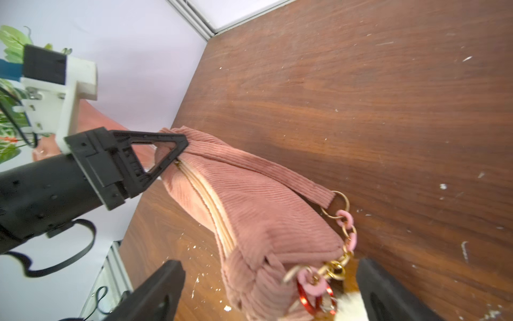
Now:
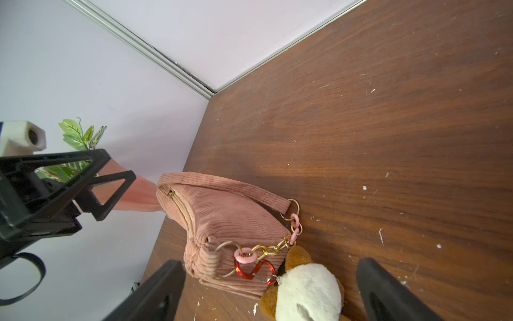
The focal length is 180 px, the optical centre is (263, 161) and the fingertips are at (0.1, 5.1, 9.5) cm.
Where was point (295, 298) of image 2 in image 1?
out of view
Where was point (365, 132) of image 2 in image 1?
[450, 114]
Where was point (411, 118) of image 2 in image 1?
out of view
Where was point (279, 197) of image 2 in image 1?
[318, 186]
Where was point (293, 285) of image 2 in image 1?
[361, 317]
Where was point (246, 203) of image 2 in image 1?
[277, 188]
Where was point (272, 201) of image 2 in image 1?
[308, 189]
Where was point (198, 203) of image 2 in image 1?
[220, 184]
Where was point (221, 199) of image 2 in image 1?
[245, 179]
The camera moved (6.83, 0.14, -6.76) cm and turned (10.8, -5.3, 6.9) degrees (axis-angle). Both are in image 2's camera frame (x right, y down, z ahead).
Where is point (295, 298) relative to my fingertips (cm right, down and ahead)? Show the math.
Match in image 1: out of view, so can't triangulate
Estimated depth ≈ 17.0 cm
Right of the camera ≈ 2.9 cm
Down from the camera ≈ 12.1 cm
Offset = (right, down, depth) - fingertips = (2.9, 12.1, 17.0) - (0.1, 5.1, 9.5) = (2.8, 7.0, 7.5) cm
Between the fingers? no
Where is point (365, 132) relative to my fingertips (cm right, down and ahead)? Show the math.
Match in image 1: (450, 114)
Lens distortion: small
Without the rotation = (450, 114) rotated by (-10.8, 5.3, -6.9) degrees = (473, 122)
Parallax in x = 473 - 365 = 108 px
Pixels from centre = 473 - 263 = 210 px
Depth = (focal length * move right - pixels from centre * move ahead) / parallax = (180 * 6.83 - 210 * (-6.76)) / 108 = (1229.4 - (-1419.6)) / 108 = 2649 / 108 = 24.5 cm
Right of the camera ≈ 13.9 cm
Down from the camera ≈ -3.7 cm
Offset = (right, down, depth) - fingertips = (13.9, -3.7, 24.5) - (0.1, 5.1, 9.5) = (13.8, -8.8, 15.0) cm
Between the fingers? no
